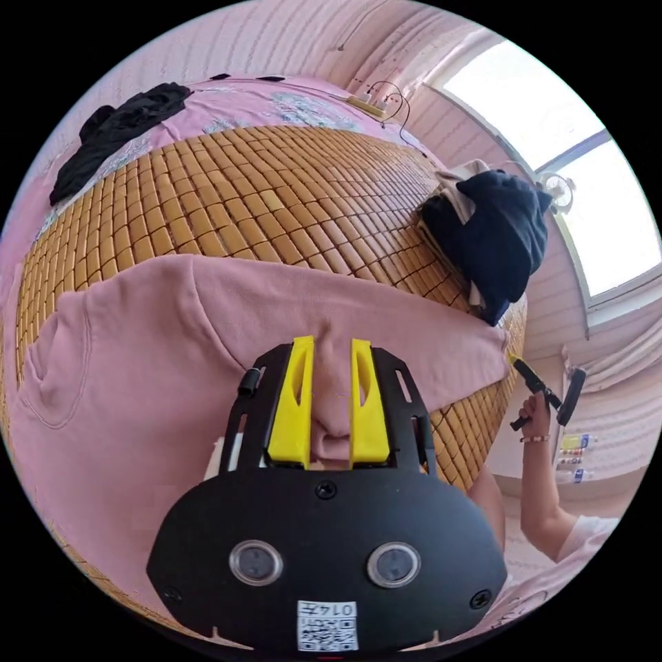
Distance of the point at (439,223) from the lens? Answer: 30.0 cm
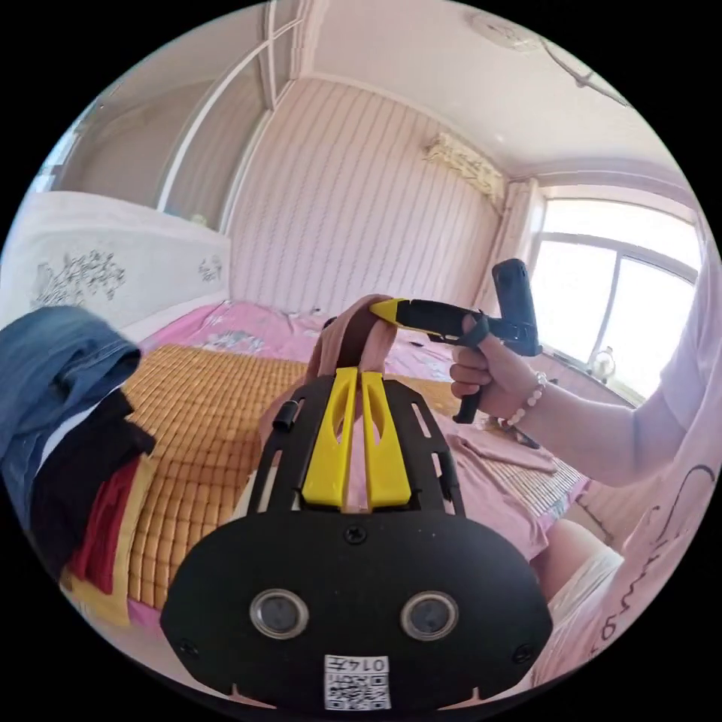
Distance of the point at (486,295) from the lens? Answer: 226.4 cm
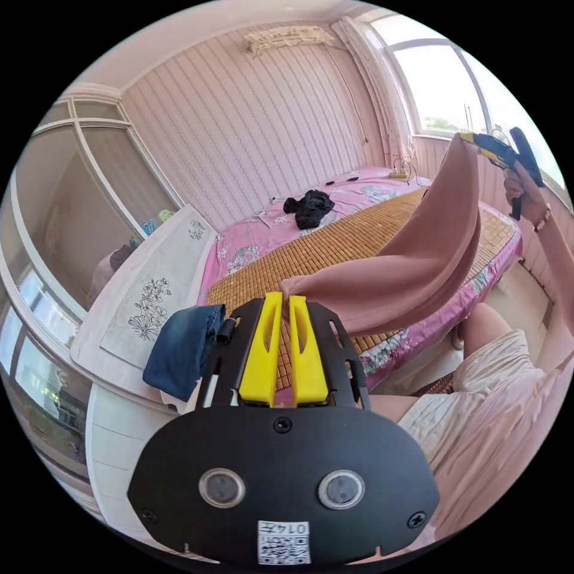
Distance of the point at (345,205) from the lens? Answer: 128.0 cm
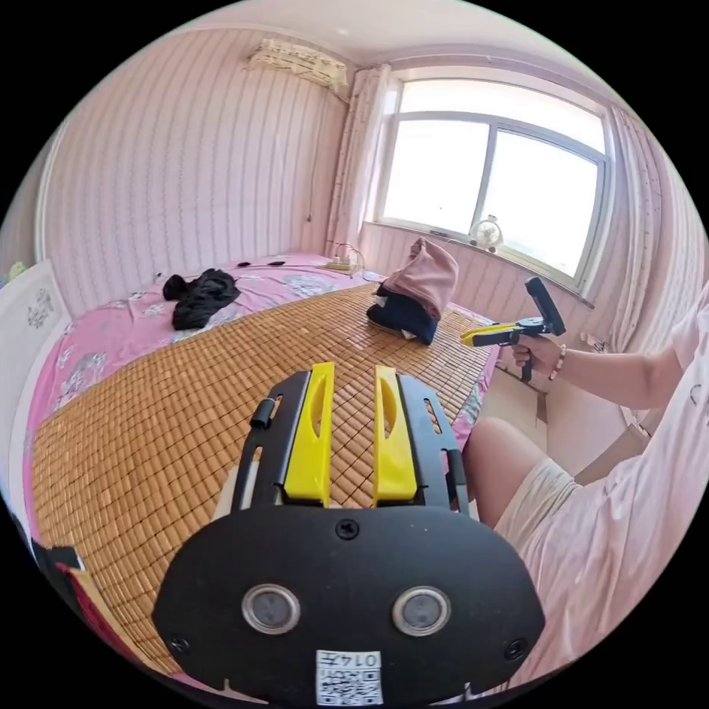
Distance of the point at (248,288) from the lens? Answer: 116.8 cm
